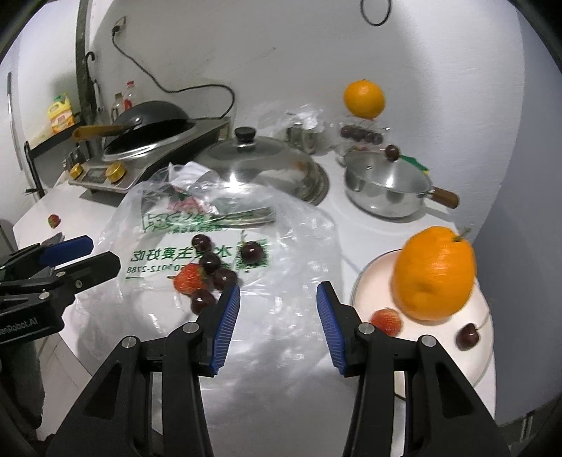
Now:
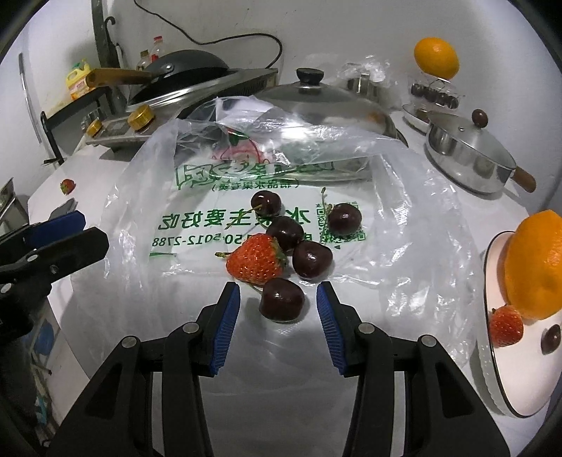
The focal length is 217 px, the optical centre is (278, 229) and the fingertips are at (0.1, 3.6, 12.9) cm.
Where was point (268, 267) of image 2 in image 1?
[195, 283]
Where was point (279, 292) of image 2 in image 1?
[201, 298]
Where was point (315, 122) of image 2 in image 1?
[246, 178]
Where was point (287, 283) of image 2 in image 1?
[207, 293]
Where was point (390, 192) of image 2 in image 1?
[284, 231]
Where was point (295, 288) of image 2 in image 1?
[210, 295]
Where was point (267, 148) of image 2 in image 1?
[204, 202]
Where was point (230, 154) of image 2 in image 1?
[179, 206]
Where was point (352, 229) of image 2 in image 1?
[256, 259]
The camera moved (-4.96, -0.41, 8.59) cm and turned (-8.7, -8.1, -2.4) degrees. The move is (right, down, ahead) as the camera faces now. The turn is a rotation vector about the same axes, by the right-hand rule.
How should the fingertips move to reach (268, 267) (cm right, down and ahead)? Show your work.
In image 1: (195, 283)
Lens distortion: too large to triangulate
Depth ≈ 13.4 cm
Right of the camera = (x - centre x) · depth / focal length = (268 - 278) · 13.4 / 217 = -0.6 cm
Down from the camera = (y - centre y) · depth / focal length = (267 - 229) · 13.4 / 217 = 2.3 cm
Offset = (right, down, depth) - fingertips = (-0.6, 2.3, 13.4) - (0.1, 3.6, 12.9) = (-0.7, -1.3, 0.5) cm
Would closing now pinch that exact spot? maybe
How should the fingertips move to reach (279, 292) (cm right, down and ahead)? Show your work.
In image 1: (201, 298)
Lens distortion: too large to triangulate
Depth ≈ 12.2 cm
Right of the camera = (x - centre x) · depth / focal length = (279 - 278) · 12.2 / 217 = 0.1 cm
Down from the camera = (y - centre y) · depth / focal length = (292 - 229) · 12.2 / 217 = 3.5 cm
Offset = (right, down, depth) - fingertips = (0.1, 3.5, 12.2) - (0.1, 3.6, 12.9) = (0.0, -0.1, -0.7) cm
Would closing now pinch that exact spot? yes
